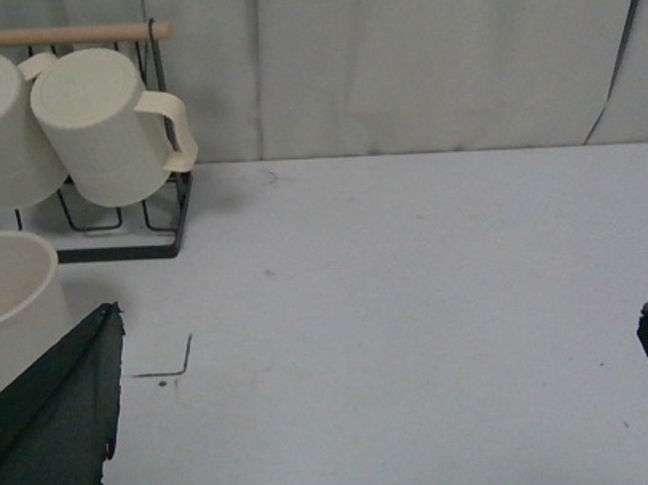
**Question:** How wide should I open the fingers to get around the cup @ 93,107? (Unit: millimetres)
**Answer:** About 86 mm.

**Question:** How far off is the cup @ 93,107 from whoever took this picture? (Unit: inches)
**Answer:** Around 16.7 in.

